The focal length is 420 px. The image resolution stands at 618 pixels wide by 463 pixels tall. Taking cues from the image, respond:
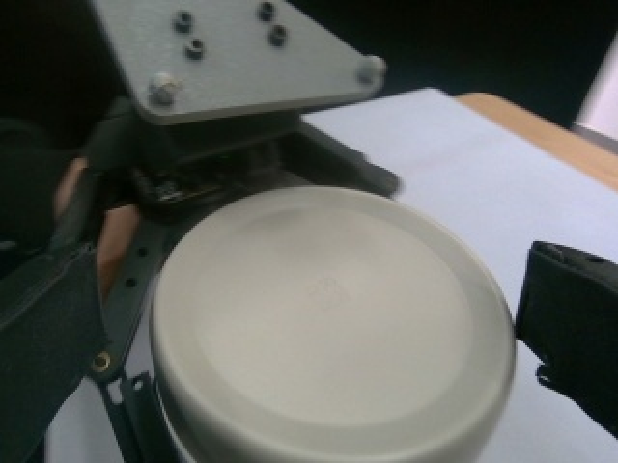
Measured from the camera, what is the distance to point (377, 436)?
6.5cm

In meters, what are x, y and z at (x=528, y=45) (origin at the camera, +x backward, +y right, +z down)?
(-1.268, 0.629, -0.539)

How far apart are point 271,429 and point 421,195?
0.371m

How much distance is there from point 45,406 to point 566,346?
0.090 metres

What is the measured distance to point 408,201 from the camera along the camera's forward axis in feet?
1.325

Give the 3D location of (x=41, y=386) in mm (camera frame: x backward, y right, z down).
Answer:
(-61, -42, 24)

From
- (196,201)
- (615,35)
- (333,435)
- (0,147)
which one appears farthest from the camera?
(615,35)

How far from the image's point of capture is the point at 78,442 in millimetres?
225

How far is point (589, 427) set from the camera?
24.8 centimetres

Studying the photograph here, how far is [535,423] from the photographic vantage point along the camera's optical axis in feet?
0.812

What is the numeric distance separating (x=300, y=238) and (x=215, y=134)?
0.039m

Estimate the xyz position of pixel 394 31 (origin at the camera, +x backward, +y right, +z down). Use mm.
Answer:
(-1073, 213, -502)

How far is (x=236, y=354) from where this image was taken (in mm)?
74

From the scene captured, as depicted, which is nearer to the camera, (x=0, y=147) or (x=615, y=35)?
(x=0, y=147)

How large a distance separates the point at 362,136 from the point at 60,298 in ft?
1.494

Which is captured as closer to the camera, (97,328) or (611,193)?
(97,328)

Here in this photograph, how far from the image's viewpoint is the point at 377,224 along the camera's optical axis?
99mm

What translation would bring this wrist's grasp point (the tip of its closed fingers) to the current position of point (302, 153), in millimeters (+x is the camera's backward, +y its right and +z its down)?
(-47, -1, -36)

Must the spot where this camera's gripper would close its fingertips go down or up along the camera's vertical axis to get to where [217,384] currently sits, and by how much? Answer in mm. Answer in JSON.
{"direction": "down", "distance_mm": 19}

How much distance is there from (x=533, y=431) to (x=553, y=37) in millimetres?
1371

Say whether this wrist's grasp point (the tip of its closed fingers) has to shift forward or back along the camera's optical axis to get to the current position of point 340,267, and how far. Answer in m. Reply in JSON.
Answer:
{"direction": "back", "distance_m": 0.023}

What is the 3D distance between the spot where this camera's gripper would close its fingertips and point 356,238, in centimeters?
2.1

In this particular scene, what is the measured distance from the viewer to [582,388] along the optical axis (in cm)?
7.8

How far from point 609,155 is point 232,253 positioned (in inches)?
21.84

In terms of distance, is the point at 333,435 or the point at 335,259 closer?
the point at 333,435

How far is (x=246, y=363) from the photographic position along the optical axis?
7.2cm

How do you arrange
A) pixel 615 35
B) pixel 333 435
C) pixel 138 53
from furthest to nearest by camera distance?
pixel 615 35
pixel 138 53
pixel 333 435
